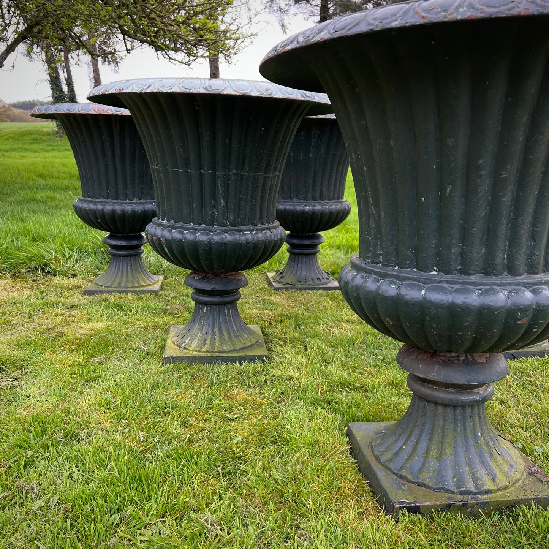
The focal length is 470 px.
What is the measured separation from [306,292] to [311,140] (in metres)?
1.16

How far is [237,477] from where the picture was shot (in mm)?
1514

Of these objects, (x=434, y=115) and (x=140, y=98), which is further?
(x=140, y=98)

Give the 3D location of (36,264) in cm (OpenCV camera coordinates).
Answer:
(-204, -9, 405)

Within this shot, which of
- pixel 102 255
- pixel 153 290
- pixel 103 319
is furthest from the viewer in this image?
pixel 102 255

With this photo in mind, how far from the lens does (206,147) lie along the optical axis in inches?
82.9

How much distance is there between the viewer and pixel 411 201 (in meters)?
1.23

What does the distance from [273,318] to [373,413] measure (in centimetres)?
130

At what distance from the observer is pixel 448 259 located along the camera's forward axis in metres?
1.20

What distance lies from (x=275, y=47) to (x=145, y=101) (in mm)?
995

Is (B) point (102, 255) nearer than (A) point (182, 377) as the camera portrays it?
No

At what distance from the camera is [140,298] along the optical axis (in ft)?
11.2

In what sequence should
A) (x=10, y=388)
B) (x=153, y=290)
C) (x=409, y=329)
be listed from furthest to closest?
(x=153, y=290)
(x=10, y=388)
(x=409, y=329)

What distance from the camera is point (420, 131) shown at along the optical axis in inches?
45.1

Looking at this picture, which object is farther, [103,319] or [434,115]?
[103,319]

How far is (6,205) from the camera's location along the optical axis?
6469mm

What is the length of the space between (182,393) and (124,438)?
391 millimetres

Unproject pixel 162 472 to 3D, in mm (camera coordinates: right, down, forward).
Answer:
(-361, 633, 1509)

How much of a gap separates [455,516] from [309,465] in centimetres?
46

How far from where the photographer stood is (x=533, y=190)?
1.15 m

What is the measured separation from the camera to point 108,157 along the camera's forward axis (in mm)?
3225

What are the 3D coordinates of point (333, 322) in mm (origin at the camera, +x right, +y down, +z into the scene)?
(376, 310, 3023)

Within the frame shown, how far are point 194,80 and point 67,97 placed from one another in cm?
1681
